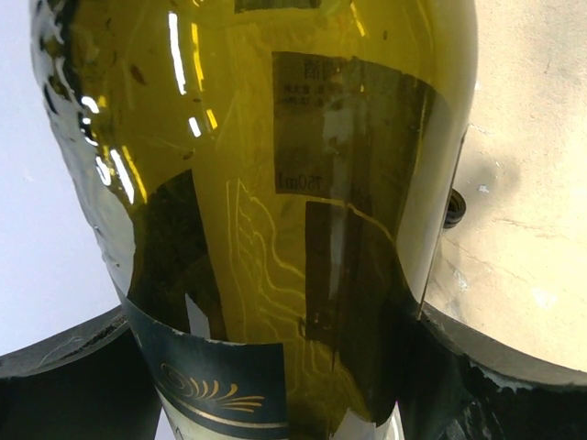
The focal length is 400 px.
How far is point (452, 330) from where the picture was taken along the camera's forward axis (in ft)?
0.309

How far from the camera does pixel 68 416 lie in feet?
0.240

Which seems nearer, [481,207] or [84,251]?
[481,207]

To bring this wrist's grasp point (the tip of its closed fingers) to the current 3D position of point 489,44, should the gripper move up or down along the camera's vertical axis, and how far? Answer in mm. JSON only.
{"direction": "up", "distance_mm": 136}

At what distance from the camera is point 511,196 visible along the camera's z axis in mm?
261

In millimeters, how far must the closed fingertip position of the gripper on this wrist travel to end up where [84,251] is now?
561

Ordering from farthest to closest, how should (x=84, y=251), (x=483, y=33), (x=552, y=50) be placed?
(x=84, y=251) > (x=483, y=33) > (x=552, y=50)

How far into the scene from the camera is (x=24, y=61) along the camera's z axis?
20.57 inches

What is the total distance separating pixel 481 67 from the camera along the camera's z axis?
0.249m

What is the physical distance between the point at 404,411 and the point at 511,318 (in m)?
0.225

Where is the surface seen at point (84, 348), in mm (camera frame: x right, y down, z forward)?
(-44, 27, 84)

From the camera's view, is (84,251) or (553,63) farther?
(84,251)

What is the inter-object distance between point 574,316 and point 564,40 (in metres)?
0.169

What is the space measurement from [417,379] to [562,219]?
0.636 ft

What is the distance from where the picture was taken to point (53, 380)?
0.226 feet

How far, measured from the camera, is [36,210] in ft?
1.860

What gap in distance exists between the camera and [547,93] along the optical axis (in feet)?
0.726

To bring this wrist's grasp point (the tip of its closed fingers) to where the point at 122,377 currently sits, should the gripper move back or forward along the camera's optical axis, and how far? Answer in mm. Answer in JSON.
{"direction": "back", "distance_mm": 53}

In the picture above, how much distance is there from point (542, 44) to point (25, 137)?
600mm

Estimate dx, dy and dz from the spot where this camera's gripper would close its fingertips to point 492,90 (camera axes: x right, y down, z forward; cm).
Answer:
(13.1, -11.0, 10.1)

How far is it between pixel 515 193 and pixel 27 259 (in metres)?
0.626

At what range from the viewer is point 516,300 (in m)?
0.284

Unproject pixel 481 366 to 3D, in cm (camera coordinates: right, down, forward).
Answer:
(3.5, 2.7, 7.1)

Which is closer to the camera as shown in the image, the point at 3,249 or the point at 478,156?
the point at 478,156

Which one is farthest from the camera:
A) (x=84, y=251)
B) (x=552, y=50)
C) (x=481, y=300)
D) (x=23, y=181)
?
(x=84, y=251)

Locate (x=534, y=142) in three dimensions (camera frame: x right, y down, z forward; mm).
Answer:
(148, -47, 236)

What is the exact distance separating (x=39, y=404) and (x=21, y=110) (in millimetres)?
594
